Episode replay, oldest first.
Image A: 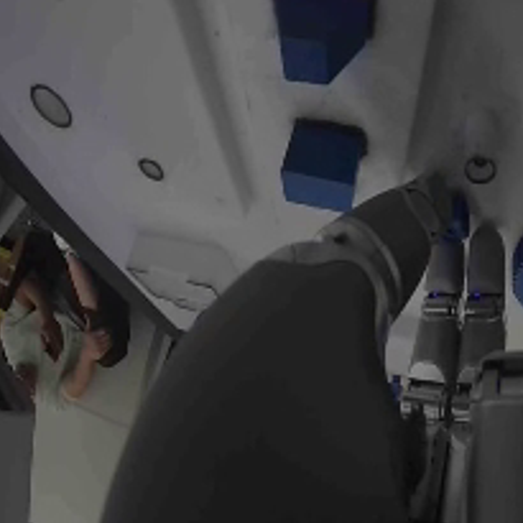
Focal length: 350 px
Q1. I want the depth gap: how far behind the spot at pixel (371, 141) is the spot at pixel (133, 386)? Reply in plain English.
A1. 154.5 cm behind.

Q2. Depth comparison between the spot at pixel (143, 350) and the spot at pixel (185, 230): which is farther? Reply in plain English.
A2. That's the spot at pixel (143, 350).

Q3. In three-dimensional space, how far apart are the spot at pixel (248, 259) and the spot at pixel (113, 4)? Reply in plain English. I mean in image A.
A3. It's about 14.0 cm.

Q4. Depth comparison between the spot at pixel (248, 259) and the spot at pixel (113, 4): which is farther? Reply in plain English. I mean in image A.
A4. The spot at pixel (248, 259) is further.

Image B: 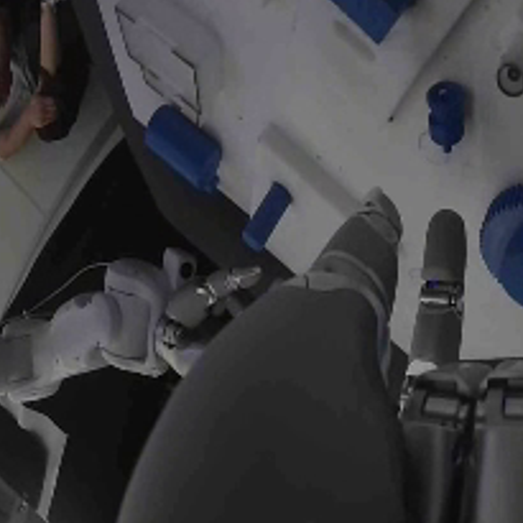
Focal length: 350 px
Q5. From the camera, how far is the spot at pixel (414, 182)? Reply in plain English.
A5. I'd say 16.0 cm.

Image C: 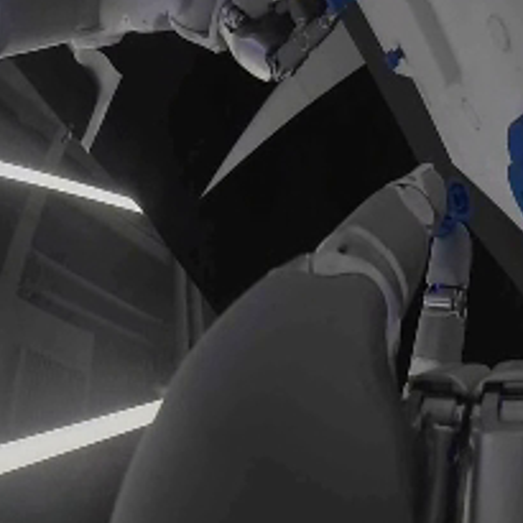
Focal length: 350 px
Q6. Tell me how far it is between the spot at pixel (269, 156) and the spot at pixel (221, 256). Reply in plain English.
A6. approx 41.5 cm

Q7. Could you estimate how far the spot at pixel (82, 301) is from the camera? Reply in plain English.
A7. It's 238.9 cm away.

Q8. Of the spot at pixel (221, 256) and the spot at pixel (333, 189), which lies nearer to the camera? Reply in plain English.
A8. The spot at pixel (333, 189), I think.

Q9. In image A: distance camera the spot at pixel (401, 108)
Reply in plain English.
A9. The spot at pixel (401, 108) sits about 8.8 cm away.

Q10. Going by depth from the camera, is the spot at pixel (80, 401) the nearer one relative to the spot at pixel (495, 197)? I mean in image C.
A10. no

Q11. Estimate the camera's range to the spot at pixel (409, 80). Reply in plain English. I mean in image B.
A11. About 11.3 cm from the camera.

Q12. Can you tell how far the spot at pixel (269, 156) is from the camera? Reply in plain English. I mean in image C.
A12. It's about 139.9 cm away.

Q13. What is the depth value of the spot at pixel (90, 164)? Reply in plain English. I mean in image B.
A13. Depth: 160.1 cm.

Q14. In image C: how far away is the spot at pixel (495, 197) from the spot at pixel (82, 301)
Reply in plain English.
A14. Around 261.5 cm, point to point.

